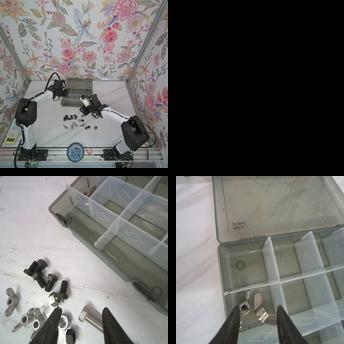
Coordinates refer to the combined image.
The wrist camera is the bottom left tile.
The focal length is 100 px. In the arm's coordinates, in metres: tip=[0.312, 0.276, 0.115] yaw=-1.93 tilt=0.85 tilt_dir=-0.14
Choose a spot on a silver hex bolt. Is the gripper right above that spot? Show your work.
Silver hex bolt: at (93, 320)
Where the gripper would land: (91, 304)
Error right in the image ≈ 0.004 m
Error up in the image ≈ -0.023 m
Image right, in the arm's axes = (cos(yaw), sin(yaw)) = (cos(-1.93), sin(-1.93)) = (-0.352, -0.936)
Image up, in the arm's axes = (-sin(yaw), cos(yaw)) = (0.936, -0.352)
Move = error right × image right + error up × image up = 0.004 × (-0.352, -0.936) + (-0.023) × (0.936, -0.352) = (-0.023, 0.004) m
Target = tip + move = (0.312, 0.276) + (-0.023, 0.004) = (0.289, 0.280) m
Distance to move = √((-0.023)² + 0.004²) = 0.023 m
Lined up (within 0.02 m)? 0.023 ≥ 0.02, so no
